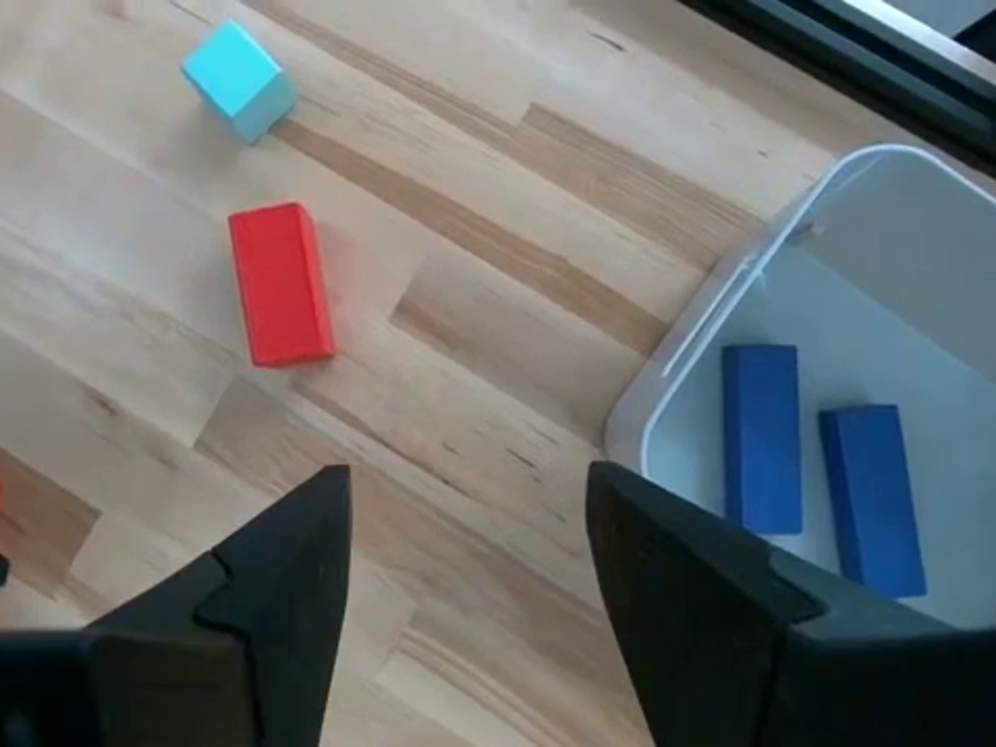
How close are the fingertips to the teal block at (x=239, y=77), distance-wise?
About 22 centimetres.
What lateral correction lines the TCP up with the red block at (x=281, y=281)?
I'd say 6 centimetres left.
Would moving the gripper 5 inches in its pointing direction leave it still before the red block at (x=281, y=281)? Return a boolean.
true
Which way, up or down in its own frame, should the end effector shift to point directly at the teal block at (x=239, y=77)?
The gripper should go up.
